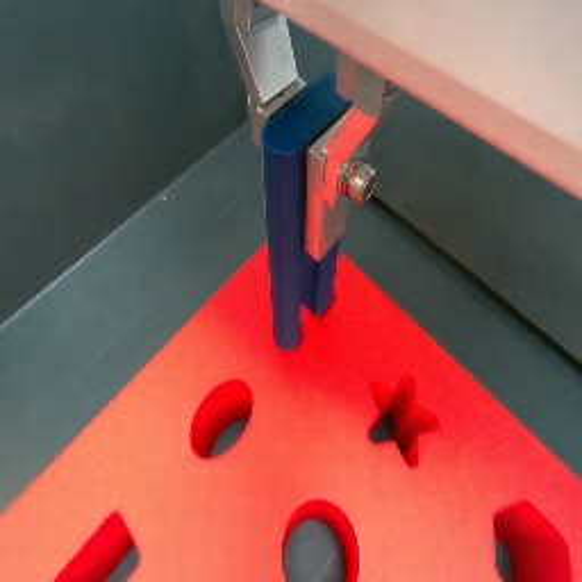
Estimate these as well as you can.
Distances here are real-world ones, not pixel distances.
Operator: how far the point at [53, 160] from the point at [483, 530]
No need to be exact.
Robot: 32 centimeters.
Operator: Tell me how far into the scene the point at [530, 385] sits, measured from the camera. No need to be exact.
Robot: 24 centimeters.
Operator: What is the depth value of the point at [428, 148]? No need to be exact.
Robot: 29 centimeters.
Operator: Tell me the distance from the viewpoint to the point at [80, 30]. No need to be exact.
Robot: 24 centimeters.
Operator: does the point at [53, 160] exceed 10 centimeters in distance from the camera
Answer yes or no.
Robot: Yes.
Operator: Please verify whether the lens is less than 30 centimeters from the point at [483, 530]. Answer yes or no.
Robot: Yes.
